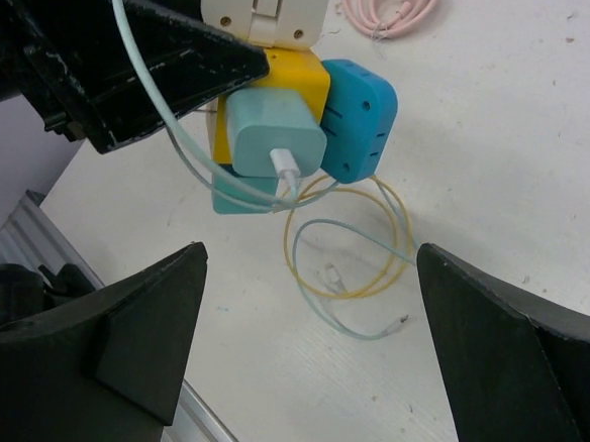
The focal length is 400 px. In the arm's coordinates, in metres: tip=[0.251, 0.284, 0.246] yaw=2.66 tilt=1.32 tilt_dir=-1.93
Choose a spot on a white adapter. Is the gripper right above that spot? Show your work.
White adapter: at (270, 2)
Going straight down, the gripper lands at: (423, 325)
Gap right in the image ≈ -0.020 m
Gap up in the image ≈ 0.134 m
Image right, in the arm's axes = (cos(yaw), sin(yaw)) = (cos(2.66), sin(2.66)) = (-0.886, 0.463)
Image up, in the arm's axes = (-sin(yaw), cos(yaw)) = (-0.463, -0.886)
Move = gap right · image right + gap up · image up = -0.020 · (-0.886, 0.463) + 0.134 · (-0.463, -0.886) = (-0.044, -0.128) m
Target = tip + move = (0.251, 0.284) + (-0.044, -0.128) = (0.207, 0.156) m
Length of the move = √((-0.044)² + (-0.128)²) = 0.135 m
Lined up (within 0.02 m)? 0.135 ≥ 0.02, so no
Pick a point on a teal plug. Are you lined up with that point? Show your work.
Teal plug: at (268, 118)
Going straight down, the gripper lands at: (423, 325)
Gap right in the image ≈ -0.018 m
Gap up in the image ≈ 0.062 m
Image right, in the arm's axes = (cos(yaw), sin(yaw)) = (cos(2.66), sin(2.66)) = (-0.886, 0.463)
Image up, in the arm's axes = (-sin(yaw), cos(yaw)) = (-0.463, -0.886)
Move = gap right · image right + gap up · image up = -0.018 · (-0.886, 0.463) + 0.062 · (-0.463, -0.886) = (-0.013, -0.063) m
Target = tip + move = (0.251, 0.284) + (-0.013, -0.063) = (0.238, 0.221) m
Length of the move = √((-0.013)² + (-0.063)²) = 0.064 m
Lined up (within 0.02 m)? 0.064 ≥ 0.02, so no
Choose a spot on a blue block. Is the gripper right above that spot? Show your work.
Blue block: at (360, 114)
Going straight down, the gripper lands at: (423, 325)
Gap right in the image ≈ 0.010 m (as if seen from straight overhead; perspective puts the point's pixel left of the landing spot)
Gap up in the image ≈ 0.089 m
Image right, in the arm's axes = (cos(yaw), sin(yaw)) = (cos(2.66), sin(2.66)) = (-0.886, 0.463)
Image up, in the arm's axes = (-sin(yaw), cos(yaw)) = (-0.463, -0.886)
Move = gap right · image right + gap up · image up = 0.010 · (-0.886, 0.463) + 0.089 · (-0.463, -0.886) = (-0.050, -0.074) m
Target = tip + move = (0.251, 0.284) + (-0.050, -0.074) = (0.201, 0.210) m
Length of the move = √((-0.050)² + (-0.074)²) = 0.089 m
Lined up (within 0.02 m)? 0.089 ≥ 0.02, so no
